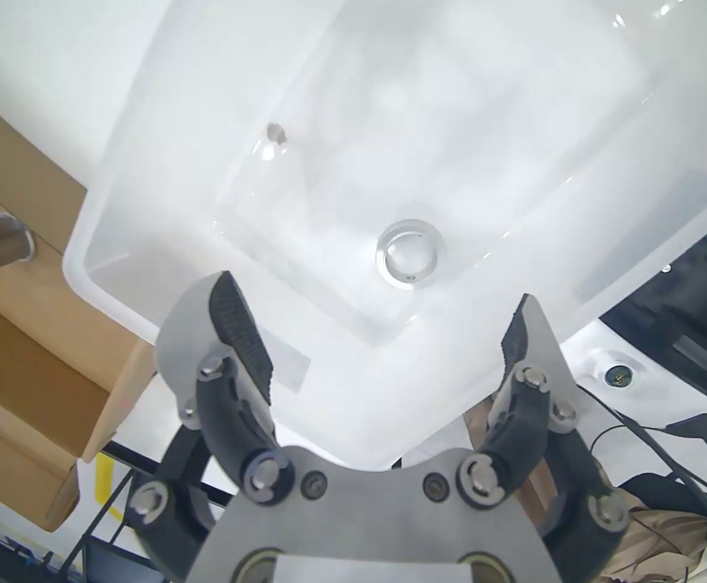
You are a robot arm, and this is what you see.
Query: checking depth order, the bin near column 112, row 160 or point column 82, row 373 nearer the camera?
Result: The bin near column 112, row 160.
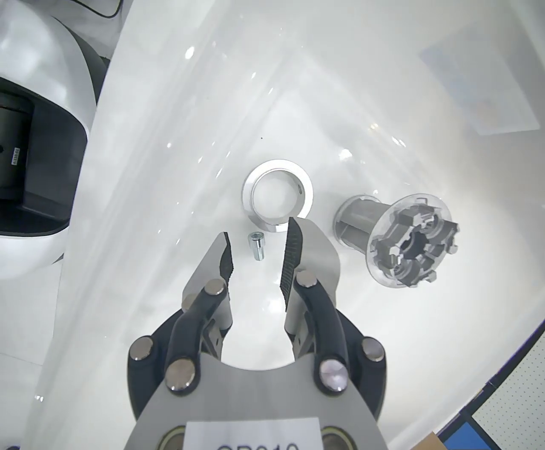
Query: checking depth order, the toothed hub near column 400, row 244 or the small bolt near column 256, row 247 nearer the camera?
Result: The toothed hub.
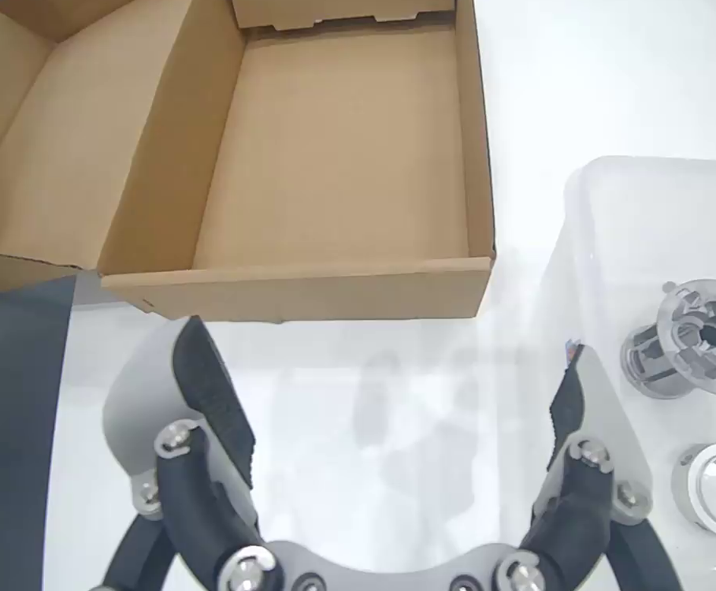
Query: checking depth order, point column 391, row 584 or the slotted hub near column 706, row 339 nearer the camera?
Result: Point column 391, row 584.
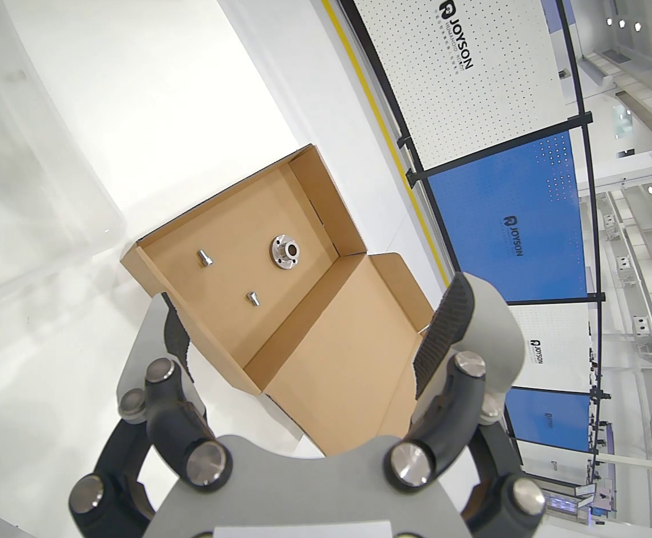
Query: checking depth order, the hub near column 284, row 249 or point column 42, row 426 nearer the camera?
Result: Point column 42, row 426.
